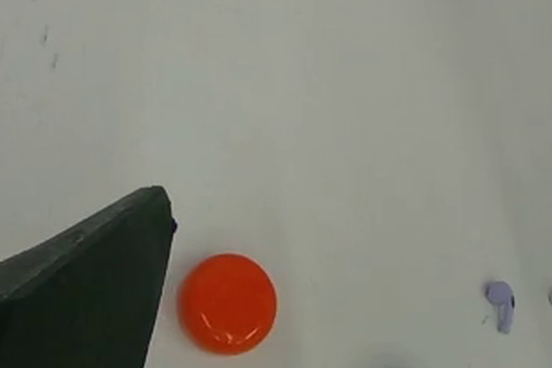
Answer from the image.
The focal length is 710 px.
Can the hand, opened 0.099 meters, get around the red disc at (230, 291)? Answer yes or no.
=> Yes
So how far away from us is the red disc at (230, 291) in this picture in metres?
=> Roughly 0.342 meters
